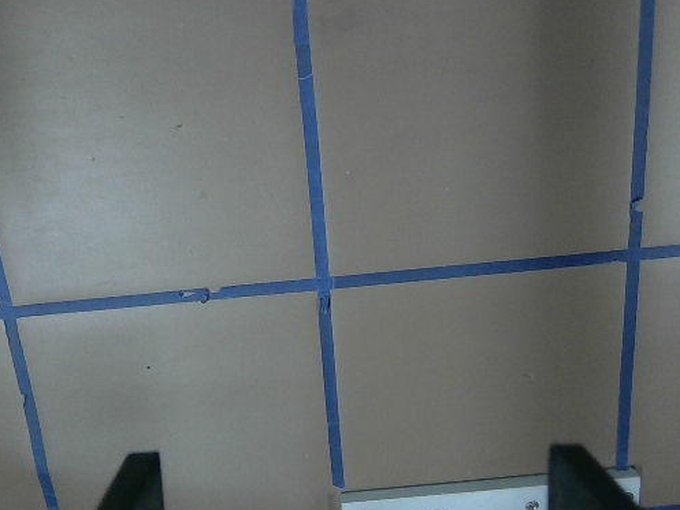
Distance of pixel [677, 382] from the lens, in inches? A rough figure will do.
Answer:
About 21 inches from the camera.
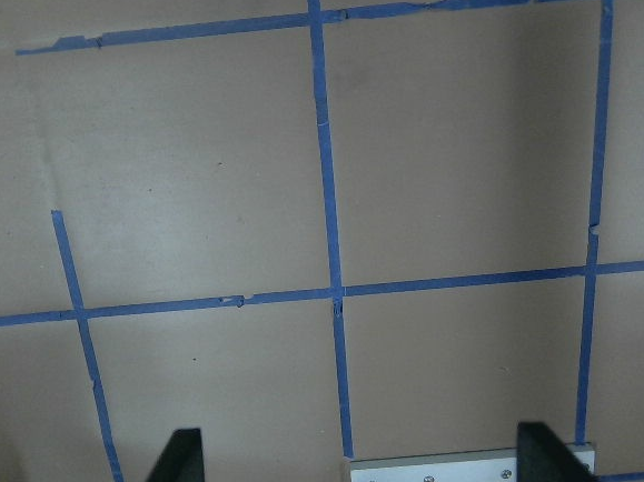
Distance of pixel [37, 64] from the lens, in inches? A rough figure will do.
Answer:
About 17 inches from the camera.
